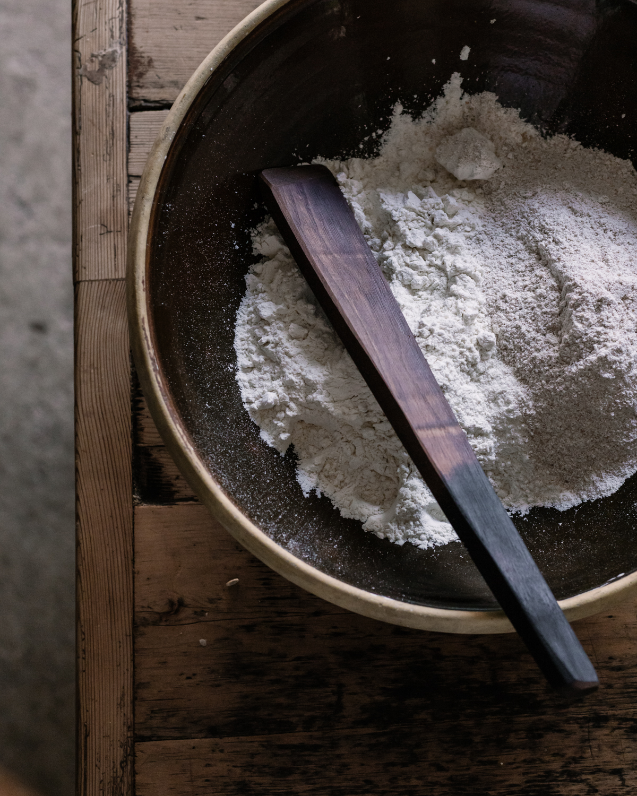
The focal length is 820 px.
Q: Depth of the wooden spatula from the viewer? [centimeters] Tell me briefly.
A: 38.6 centimetres, roughly.
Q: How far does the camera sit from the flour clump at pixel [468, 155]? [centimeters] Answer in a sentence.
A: It's about 43.6 centimetres away.
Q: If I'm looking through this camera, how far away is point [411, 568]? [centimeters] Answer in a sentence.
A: The camera is 40.4 centimetres from point [411, 568].
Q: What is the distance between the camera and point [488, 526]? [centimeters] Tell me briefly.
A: Maybe 36.8 centimetres.
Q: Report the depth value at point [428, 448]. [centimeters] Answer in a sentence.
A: It's roughly 37.7 centimetres from the lens.
